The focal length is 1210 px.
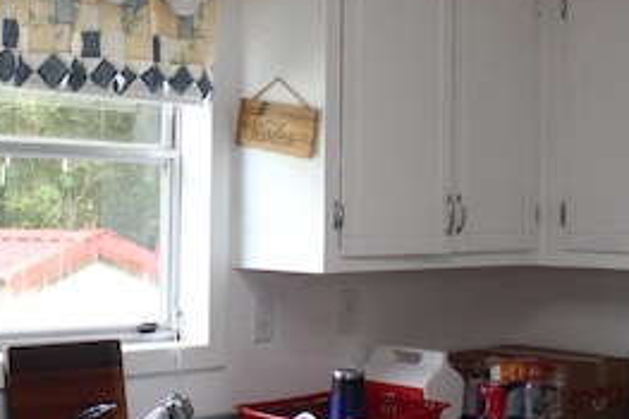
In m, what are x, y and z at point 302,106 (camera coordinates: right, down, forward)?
(-0.03, -0.25, 2.92)

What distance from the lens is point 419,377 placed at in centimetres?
319

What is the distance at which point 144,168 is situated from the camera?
2992mm

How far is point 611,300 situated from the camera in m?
3.77

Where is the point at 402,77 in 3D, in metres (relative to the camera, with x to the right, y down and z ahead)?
(0.22, -0.33, 3.07)

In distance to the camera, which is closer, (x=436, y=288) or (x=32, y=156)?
(x=32, y=156)

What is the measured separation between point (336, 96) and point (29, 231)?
787 millimetres

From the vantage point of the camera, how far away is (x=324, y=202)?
2.88 metres

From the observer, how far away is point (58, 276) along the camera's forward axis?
280 cm

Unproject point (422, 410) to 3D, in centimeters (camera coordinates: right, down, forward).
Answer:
(26, 49, 303)

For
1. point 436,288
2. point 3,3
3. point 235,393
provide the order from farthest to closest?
point 436,288
point 235,393
point 3,3

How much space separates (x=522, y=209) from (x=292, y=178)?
31.9 inches

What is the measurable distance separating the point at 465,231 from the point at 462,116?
30 centimetres

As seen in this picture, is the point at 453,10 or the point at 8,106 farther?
the point at 453,10

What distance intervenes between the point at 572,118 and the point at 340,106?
2.91ft

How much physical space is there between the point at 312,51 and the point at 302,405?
35.3 inches

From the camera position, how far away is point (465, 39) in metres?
3.25

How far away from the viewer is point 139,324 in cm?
296

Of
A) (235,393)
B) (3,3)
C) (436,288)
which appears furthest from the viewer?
(436,288)

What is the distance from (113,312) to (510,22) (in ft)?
4.45

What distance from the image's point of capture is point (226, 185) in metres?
3.02

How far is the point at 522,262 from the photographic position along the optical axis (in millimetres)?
3468

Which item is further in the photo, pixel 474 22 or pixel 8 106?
pixel 474 22
